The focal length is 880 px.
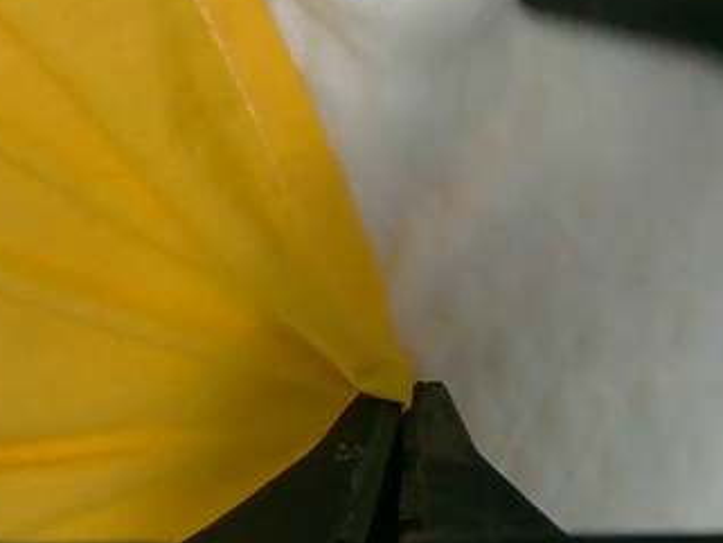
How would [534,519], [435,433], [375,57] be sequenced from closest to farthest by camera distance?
[534,519] < [435,433] < [375,57]

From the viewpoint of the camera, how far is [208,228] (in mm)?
175

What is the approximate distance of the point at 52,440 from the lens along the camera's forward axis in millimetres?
179

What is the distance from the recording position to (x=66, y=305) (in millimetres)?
181

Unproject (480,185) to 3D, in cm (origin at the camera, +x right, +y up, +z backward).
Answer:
(2.4, 1.7, -17.9)

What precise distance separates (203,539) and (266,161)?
0.102 m

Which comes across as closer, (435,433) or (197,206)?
(435,433)

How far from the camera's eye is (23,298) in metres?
0.182

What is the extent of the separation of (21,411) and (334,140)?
0.082 metres

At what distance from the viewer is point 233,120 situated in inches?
6.94

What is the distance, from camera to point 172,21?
17.9 cm

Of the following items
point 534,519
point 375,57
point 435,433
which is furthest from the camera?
point 375,57

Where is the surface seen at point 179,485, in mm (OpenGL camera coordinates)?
(-36, -42, -176)

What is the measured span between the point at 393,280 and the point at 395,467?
76 mm

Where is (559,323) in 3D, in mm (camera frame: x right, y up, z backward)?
(41, -11, -181)

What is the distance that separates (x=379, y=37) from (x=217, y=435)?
85 millimetres

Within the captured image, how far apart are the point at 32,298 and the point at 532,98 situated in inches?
4.25

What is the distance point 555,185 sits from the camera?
17.8 cm

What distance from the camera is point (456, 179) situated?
17.9 cm

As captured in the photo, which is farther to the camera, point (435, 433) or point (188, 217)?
point (188, 217)

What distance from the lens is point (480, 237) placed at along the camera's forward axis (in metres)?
0.178

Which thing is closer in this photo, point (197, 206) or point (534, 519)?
point (534, 519)

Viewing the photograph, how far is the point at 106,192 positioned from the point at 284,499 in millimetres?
105
